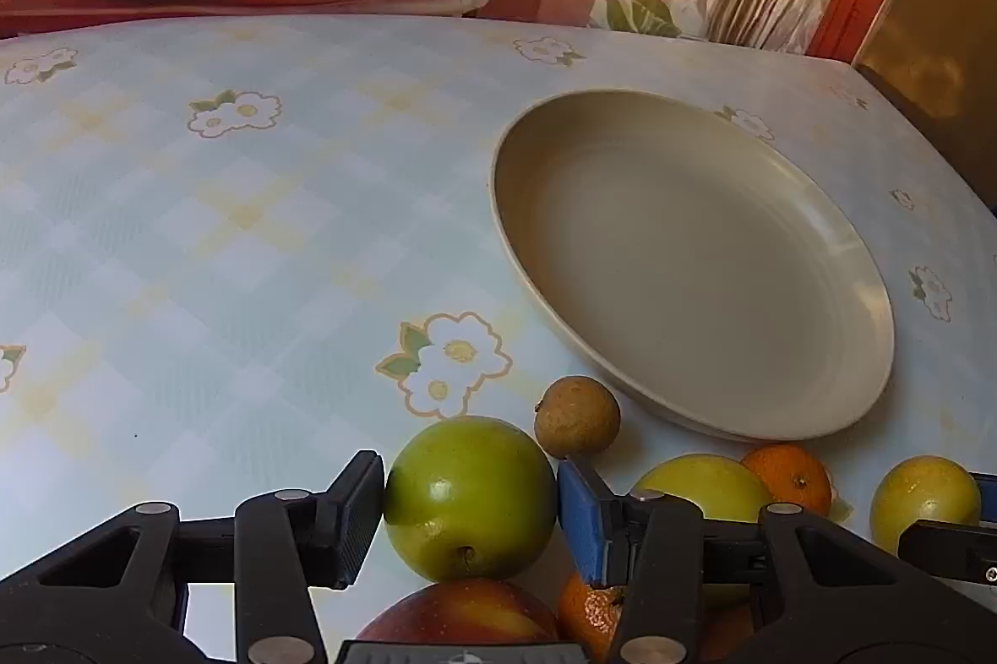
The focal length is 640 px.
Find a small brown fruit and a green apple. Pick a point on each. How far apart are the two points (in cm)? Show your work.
Small brown fruit: pixel (574, 415), depth ≈ 20.1 cm
Green apple: pixel (471, 503), depth ≈ 14.1 cm
Difference in the image plane ≈ 3.5 cm
Depth difference = 20.1 − 14.1 = 6.0 cm
Distance = √(difference in the image plane² + depth difference²) = √(3.5² + 6.0²) = 6.9 cm
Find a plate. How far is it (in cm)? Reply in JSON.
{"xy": [688, 258], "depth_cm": 28.1}
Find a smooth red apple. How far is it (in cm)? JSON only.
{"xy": [453, 612], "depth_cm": 13.0}
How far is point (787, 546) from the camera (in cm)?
8.0
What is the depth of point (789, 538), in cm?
8.2
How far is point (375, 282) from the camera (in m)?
0.244
